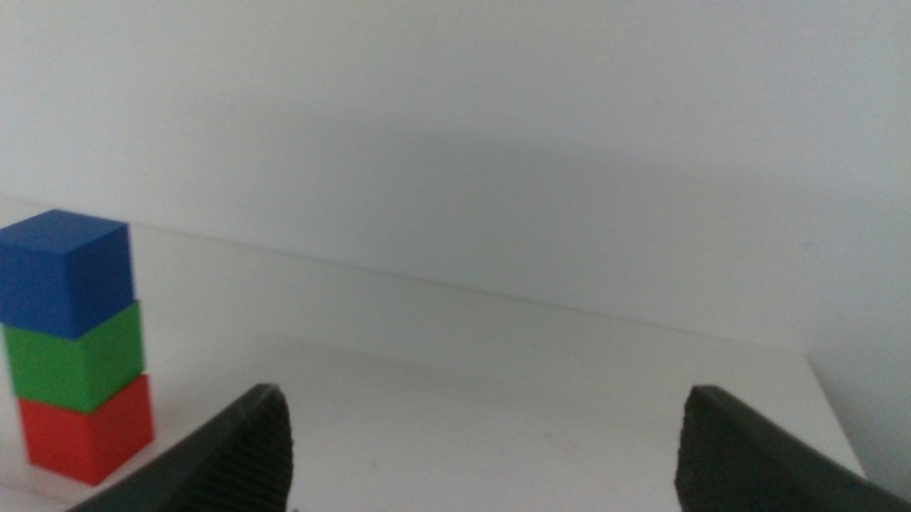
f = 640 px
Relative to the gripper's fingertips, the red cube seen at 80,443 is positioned 23 cm to the left, 16 cm down and 21 cm forward.
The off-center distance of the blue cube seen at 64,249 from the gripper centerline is 21 cm to the left.
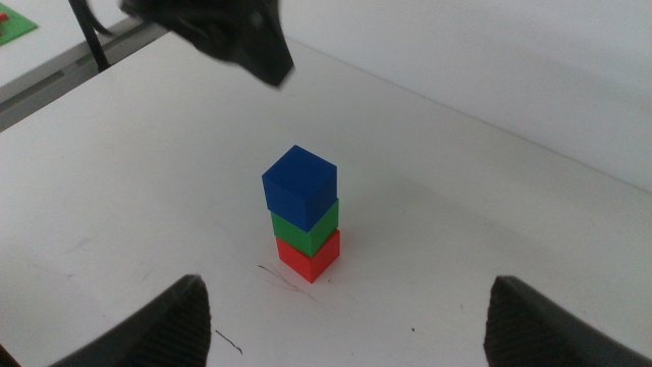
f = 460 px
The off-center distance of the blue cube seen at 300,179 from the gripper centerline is 3 cm to the left.
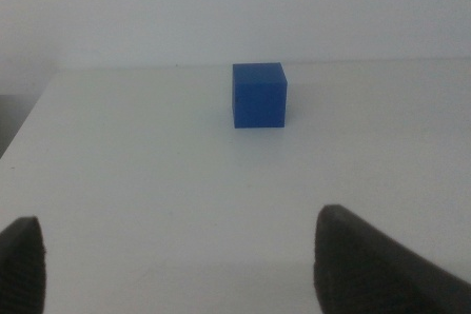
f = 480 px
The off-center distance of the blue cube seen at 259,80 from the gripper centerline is 8 cm to the right.
